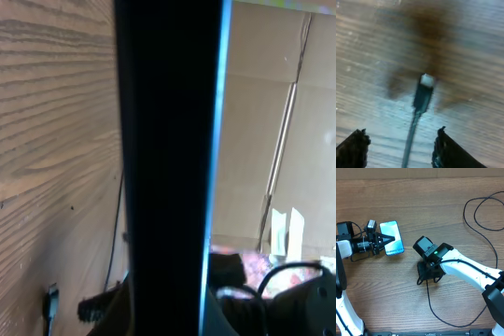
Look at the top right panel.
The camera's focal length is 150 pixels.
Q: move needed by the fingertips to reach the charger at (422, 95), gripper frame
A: 1.4 cm right, 1.8 cm up, 2.4 cm forward.
